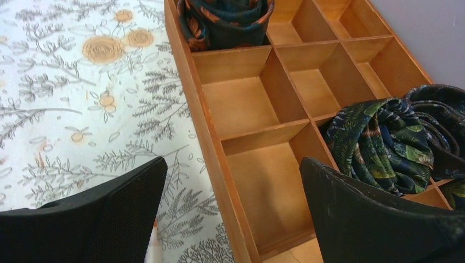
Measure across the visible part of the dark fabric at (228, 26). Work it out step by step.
True span ≈ 7.7 cm
Edge pixels: (180, 26), (267, 26)
Span in the image = 267 − 180 = 87 px
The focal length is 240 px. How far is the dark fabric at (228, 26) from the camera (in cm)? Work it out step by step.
Depth = focal length × true span ÷ span in the image = 240 × 7.7 ÷ 87 = 21.2 cm
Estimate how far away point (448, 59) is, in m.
0.26
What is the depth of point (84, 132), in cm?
20.5
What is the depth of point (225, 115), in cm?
23.7
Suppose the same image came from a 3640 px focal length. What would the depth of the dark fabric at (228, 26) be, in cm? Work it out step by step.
Depth = focal length × true span ÷ span in the image = 3640 × 7.7 ÷ 87 = 322.2 cm
